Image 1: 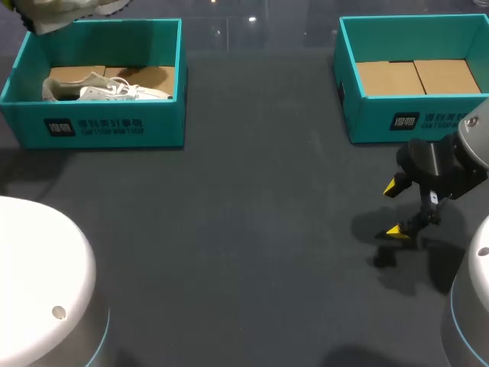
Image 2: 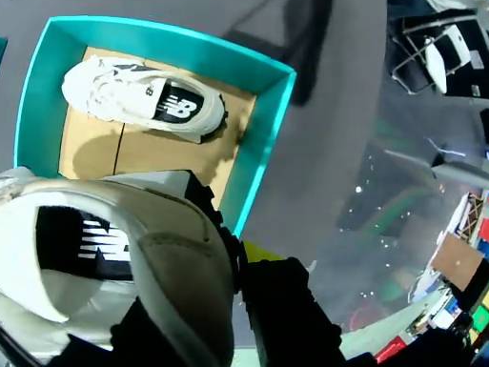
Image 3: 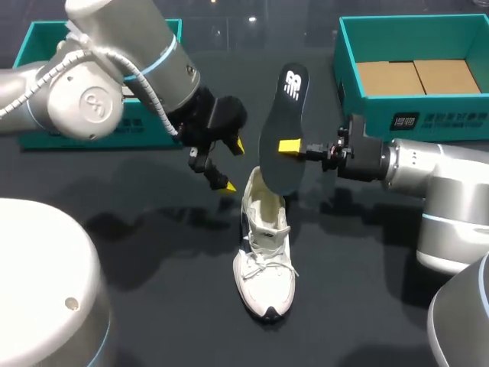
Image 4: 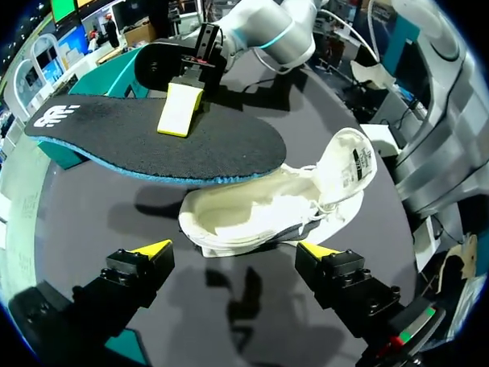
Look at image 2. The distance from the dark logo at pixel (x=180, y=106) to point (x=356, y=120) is 36.7 centimetres.
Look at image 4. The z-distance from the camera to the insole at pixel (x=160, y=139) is 9.5 centimetres.
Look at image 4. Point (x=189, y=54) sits 13.7 centimetres from the camera.
